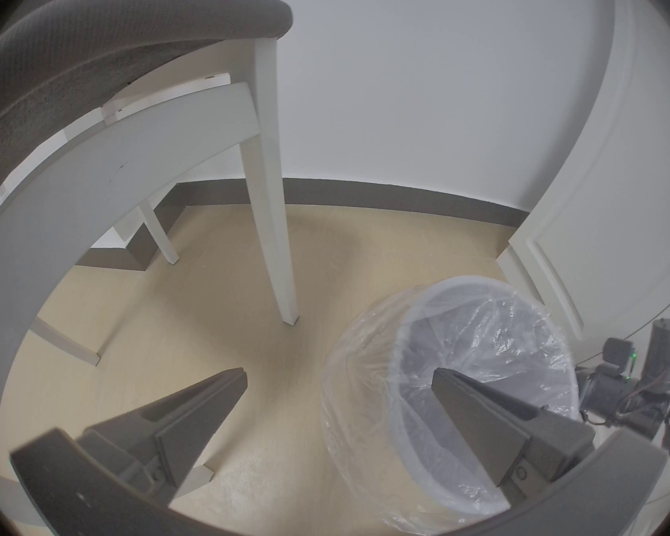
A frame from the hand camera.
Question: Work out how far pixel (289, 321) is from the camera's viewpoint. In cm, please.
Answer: Roughly 39.2 centimetres.

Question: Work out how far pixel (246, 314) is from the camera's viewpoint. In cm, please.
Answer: Roughly 40.7 centimetres.

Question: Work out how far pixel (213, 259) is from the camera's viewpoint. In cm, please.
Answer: Roughly 48.3 centimetres.

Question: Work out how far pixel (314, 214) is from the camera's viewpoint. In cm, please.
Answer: Roughly 62.4 centimetres.

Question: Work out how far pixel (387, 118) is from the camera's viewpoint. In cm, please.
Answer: Roughly 44.8 centimetres.

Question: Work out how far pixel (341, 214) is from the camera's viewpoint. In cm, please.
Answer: Roughly 63.3 centimetres.

